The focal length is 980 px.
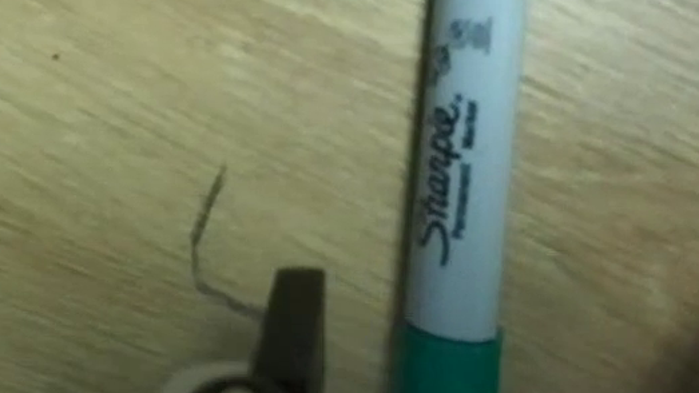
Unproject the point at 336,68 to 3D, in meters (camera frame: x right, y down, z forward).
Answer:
(-0.003, -0.026, 0.199)

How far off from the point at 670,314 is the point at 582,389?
0.081 feet

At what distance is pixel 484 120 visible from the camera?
7.19 inches

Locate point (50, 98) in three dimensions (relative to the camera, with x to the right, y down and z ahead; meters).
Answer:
(-0.061, -0.020, 0.203)

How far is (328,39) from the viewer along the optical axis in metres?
0.20

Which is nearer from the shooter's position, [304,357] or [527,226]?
[304,357]

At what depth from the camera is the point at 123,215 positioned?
8.17 inches

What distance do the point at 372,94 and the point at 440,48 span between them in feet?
0.07

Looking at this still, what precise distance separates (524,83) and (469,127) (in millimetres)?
22

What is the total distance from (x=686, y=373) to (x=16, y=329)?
14.4cm

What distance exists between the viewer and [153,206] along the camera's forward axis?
20.7cm

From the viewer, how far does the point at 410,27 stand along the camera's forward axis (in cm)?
19.7

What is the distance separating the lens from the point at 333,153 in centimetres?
20.2

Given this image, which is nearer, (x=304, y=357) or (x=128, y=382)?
(x=304, y=357)

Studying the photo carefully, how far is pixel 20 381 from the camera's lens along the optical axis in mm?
215

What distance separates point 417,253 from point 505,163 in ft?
0.08

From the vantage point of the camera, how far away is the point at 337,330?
0.21m

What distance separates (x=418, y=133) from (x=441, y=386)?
5.2 centimetres

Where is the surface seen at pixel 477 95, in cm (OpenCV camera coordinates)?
(2.4, -1.9, 18.2)

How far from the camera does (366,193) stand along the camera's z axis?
20.4 cm
